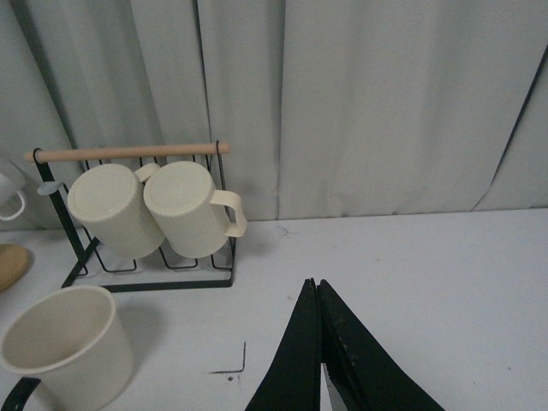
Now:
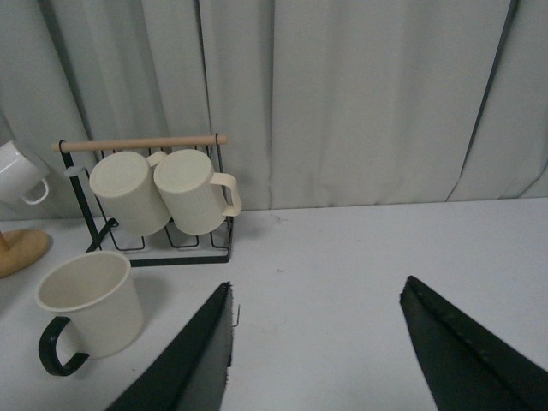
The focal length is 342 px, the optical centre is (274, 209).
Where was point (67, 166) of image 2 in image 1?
[43, 180]
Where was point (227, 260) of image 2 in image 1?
[230, 284]
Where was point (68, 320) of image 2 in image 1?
[37, 382]
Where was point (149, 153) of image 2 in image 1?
[140, 164]
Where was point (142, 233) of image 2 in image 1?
[133, 256]
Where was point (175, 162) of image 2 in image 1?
[168, 177]
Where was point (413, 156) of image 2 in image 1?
[440, 163]
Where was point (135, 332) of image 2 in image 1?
[124, 381]
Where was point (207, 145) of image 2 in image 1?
[207, 154]
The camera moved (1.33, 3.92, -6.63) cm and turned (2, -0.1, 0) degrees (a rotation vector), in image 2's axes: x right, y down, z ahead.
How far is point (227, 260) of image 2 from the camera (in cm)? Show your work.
Same point in image 1: (230, 284)
Lens distortion: small
Without the rotation = (230, 284) rotated by (-2, 0.1, 0) degrees = (230, 297)
Disparity in y = 297 − 260 = 37 px
Pixels from centre = 297 − 209 = 88 px
Depth = (focal length × move down − pixels from centre × move ahead) ÷ disparity = (342 × 3.92 − 88 × (-6.63)) ÷ 37 = (1340.64 − (-583.44)) ÷ 37 = 1924.08 ÷ 37 = 52.0 cm
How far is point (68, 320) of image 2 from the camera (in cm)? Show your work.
Same point in image 1: (37, 382)
Lens distortion: small
Without the rotation = (37, 382) rotated by (-2, 0.1, 0) degrees = (33, 397)
Disparity in y = 397 − 320 = 77 px
Pixels from centre = 397 − 209 = 188 px
Depth = (focal length × move down − pixels from centre × move ahead) ÷ disparity = (342 × 3.92 − 188 × (-6.63)) ÷ 77 = (1340.64 − (-1246.44)) ÷ 77 = 2587.08 ÷ 77 = 33.6 cm
